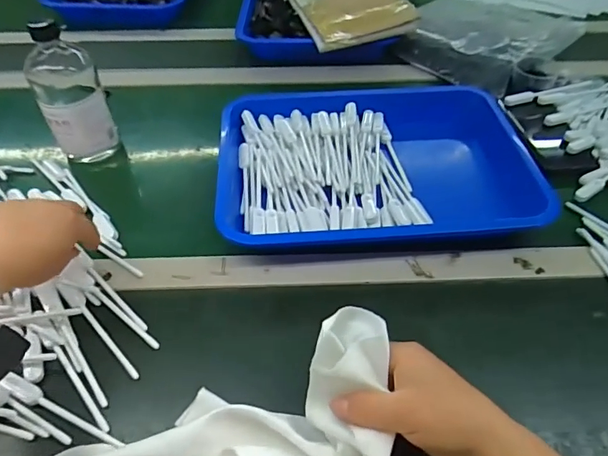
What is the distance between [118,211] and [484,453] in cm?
57.5

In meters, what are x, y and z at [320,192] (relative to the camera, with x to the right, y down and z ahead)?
(0.019, -0.042, 0.540)

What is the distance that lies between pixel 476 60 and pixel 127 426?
2.227ft

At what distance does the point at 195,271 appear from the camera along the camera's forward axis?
481 mm

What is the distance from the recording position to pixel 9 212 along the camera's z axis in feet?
1.190

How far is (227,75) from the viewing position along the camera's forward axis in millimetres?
746

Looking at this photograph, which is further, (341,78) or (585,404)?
(341,78)

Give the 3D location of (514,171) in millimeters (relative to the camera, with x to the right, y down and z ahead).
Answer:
(254, -68, 557)

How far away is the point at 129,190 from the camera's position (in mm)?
680

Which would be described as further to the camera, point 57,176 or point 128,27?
point 128,27

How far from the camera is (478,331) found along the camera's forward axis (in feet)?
1.461

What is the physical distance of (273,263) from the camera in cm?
48.8

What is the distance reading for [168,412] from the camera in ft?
1.264

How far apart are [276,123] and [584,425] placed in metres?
0.470

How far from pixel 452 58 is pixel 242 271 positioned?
499 mm

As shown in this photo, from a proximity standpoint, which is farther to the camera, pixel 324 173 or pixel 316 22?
pixel 316 22

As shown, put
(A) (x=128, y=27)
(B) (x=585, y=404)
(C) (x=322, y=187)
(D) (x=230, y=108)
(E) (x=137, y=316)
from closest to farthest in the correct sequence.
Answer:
(B) (x=585, y=404)
(E) (x=137, y=316)
(C) (x=322, y=187)
(D) (x=230, y=108)
(A) (x=128, y=27)

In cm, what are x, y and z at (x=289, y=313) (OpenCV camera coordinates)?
(-1.3, 8.2, 44.1)

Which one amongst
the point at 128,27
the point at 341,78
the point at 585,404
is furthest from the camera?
the point at 128,27

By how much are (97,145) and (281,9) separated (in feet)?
1.377

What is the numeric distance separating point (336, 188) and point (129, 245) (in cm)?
34.1

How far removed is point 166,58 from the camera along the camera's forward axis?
829 mm

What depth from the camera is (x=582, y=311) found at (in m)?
0.447
